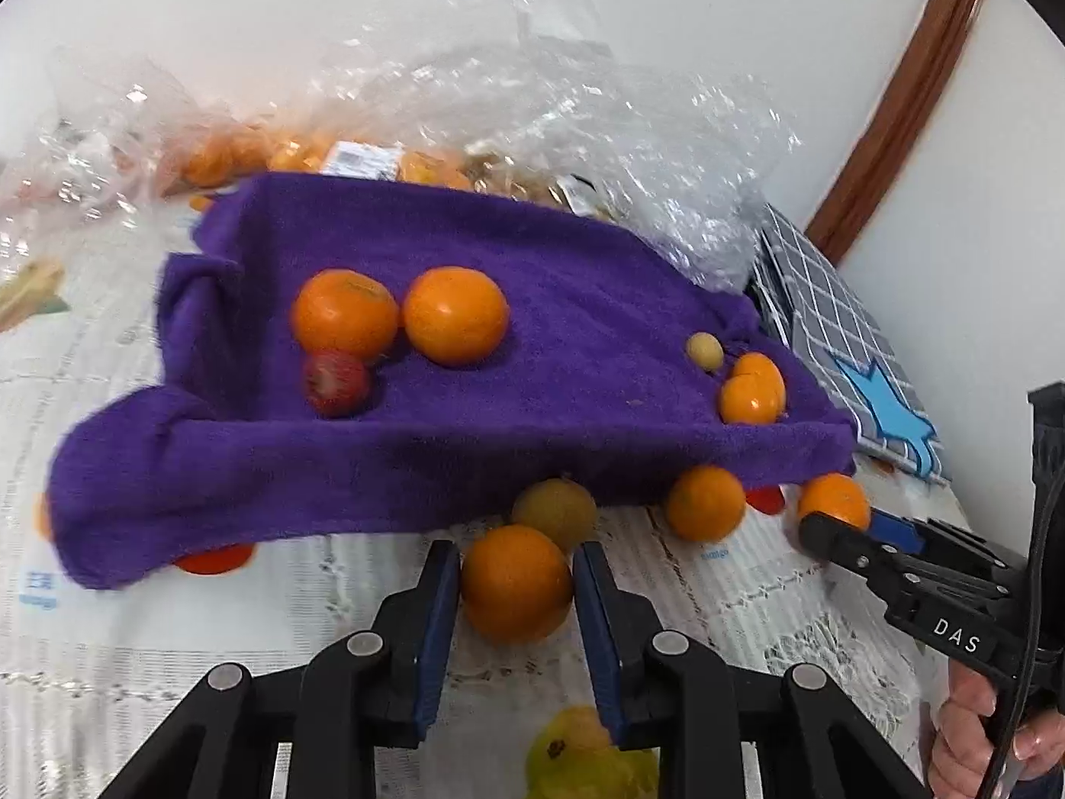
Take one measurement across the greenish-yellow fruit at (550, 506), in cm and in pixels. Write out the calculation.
Real size: about 2.6 cm
Edges: (524, 491), (593, 532)
Apparent size = sqrt((593 - 524)^2 + (532 - 491)^2) = 80 px
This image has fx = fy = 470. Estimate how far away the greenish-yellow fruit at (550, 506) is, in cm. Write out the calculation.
Depth = focal length * real size / apparent size = 470 * 2.6 / 80 = 15.3 cm
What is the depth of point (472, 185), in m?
0.336
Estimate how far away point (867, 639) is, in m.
0.170
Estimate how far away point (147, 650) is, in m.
0.085
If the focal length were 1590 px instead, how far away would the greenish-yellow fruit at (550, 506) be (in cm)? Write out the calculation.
Depth = focal length * real size / apparent size = 1590 * 2.6 / 80 = 51.7 cm
